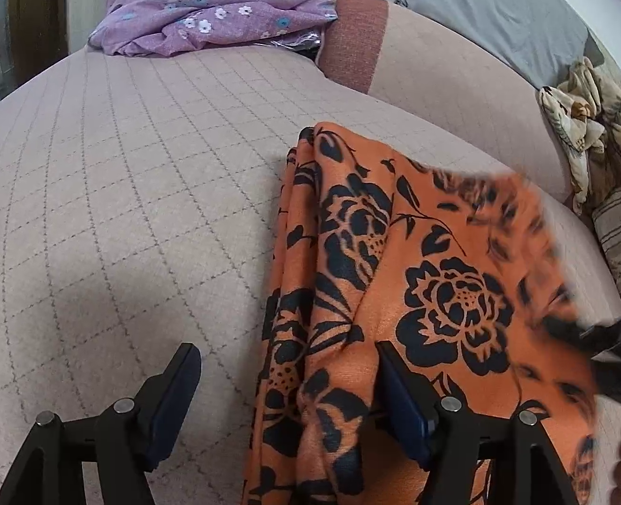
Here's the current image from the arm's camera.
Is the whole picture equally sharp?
No, the right side of the patterned fabric looks blurred, while much of the rest is clearer.

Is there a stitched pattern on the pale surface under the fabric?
Yes, stitched lines cross it.

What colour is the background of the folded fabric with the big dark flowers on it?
Orange

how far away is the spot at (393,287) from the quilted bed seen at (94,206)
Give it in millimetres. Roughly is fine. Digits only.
184

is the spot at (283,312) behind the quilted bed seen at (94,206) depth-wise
no

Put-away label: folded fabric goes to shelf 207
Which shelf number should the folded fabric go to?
Shelf 207

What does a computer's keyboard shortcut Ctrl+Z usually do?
Undoes the last action

